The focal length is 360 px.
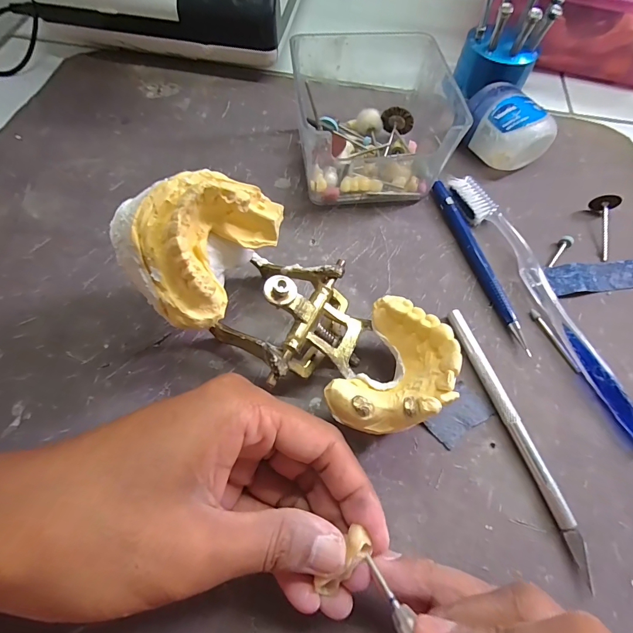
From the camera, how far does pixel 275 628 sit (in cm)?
14.9

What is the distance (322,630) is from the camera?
5.88 inches

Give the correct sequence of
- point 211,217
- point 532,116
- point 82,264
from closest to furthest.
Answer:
point 211,217 < point 82,264 < point 532,116

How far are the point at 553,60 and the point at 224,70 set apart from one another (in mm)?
301

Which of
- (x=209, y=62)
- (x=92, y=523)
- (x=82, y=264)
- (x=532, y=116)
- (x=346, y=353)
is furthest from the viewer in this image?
(x=209, y=62)

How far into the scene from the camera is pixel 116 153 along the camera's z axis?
0.266 meters

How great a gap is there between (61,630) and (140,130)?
299 millimetres

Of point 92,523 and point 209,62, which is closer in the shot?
point 92,523

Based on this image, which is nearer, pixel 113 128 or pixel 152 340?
pixel 152 340

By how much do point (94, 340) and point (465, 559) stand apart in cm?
21.5

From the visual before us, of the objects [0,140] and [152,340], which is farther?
[0,140]

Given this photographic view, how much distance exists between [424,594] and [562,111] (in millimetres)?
380

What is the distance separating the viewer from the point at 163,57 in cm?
30.6

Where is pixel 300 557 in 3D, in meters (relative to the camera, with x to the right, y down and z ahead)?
(-0.005, 0.085, 0.128)

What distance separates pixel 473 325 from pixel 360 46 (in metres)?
0.199

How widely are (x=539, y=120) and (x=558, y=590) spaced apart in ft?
0.903

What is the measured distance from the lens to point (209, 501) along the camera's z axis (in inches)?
4.81

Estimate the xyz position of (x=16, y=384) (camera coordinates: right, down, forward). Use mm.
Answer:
(-153, 35, 185)

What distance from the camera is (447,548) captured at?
0.539 ft

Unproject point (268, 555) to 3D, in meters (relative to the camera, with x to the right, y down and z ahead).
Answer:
(-0.016, 0.080, 0.122)

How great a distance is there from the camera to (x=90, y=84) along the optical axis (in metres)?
0.299

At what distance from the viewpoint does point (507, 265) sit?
0.234m

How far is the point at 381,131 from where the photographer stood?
0.899 feet
